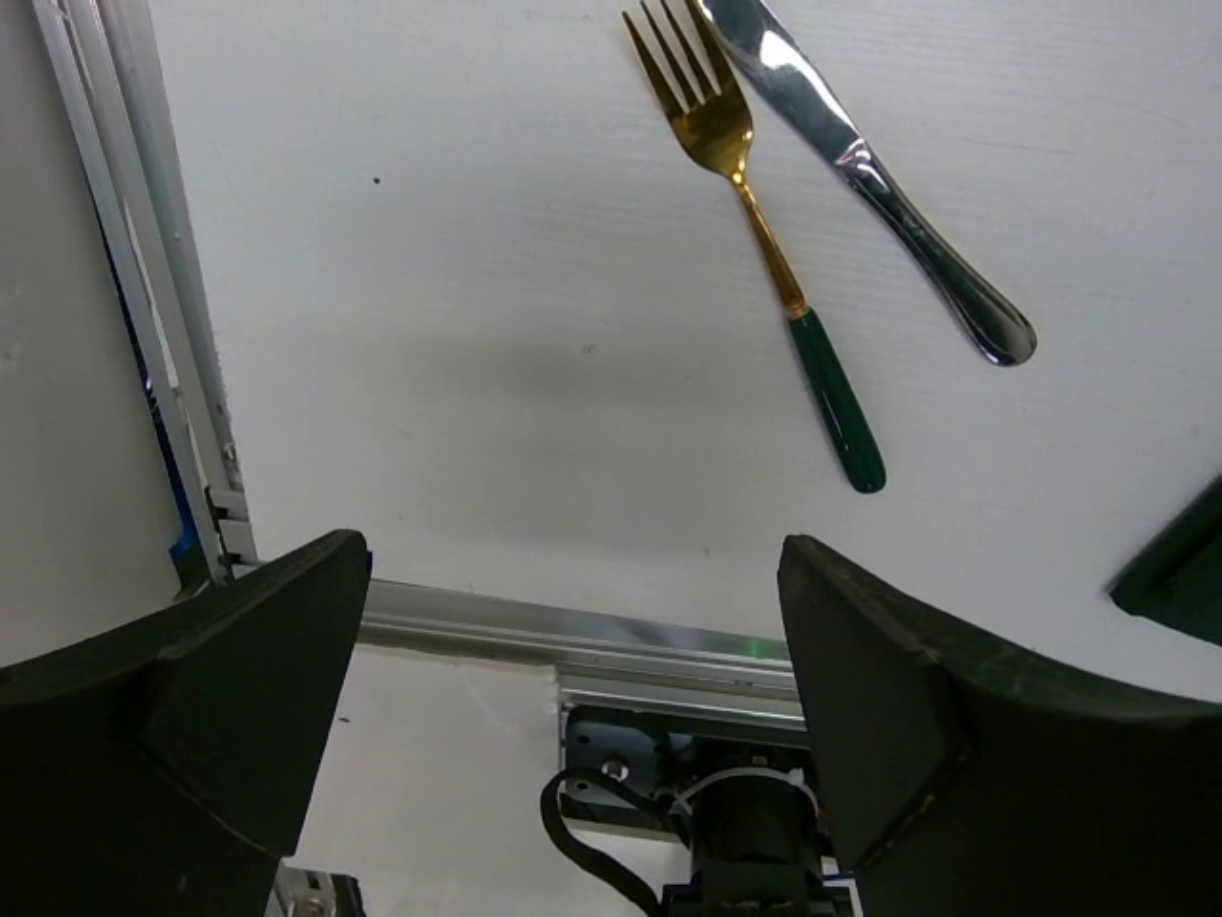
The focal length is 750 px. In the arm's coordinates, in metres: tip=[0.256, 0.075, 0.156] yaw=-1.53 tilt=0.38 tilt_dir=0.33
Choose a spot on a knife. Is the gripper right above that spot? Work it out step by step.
Knife: at (766, 52)
Going straight down, the gripper lands at: (631, 313)
Error right in the picture ≈ 0.040 m
Error up in the picture ≈ 0.085 m
Picture right, in the arm's axes = (cos(yaw), sin(yaw)) = (cos(-1.53), sin(-1.53)) = (0.041, -0.999)
Picture up, in the arm's axes = (-sin(yaw), cos(yaw)) = (0.999, 0.041)
Move = error right · picture right + error up · picture up = 0.040 · (0.041, -0.999) + 0.085 · (0.999, 0.041) = (0.087, -0.036) m
Target = tip + move = (0.256, 0.075) + (0.087, -0.036) = (0.343, 0.039) m
Distance to move = √(0.087² + (-0.036)²) = 0.094 m
Lined up (within 0.02 m)? 0.094 ≥ 0.02, so no
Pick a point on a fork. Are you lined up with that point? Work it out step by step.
Fork: at (711, 125)
Going straight down, the gripper lands at: (631, 313)
Error right in the picture ≈ 0.025 m
Error up in the picture ≈ 0.065 m
Picture right, in the arm's axes = (cos(yaw), sin(yaw)) = (cos(-1.53), sin(-1.53)) = (0.041, -0.999)
Picture up, in the arm's axes = (-sin(yaw), cos(yaw)) = (0.999, 0.041)
Move = error right · picture right + error up · picture up = 0.025 · (0.041, -0.999) + 0.065 · (0.999, 0.041) = (0.066, -0.022) m
Target = tip + move = (0.256, 0.075) + (0.066, -0.022) = (0.322, 0.053) m
Distance to move = √(0.066² + (-0.022)²) = 0.070 m
Lined up (within 0.02 m)? 0.070 ≥ 0.02, so no
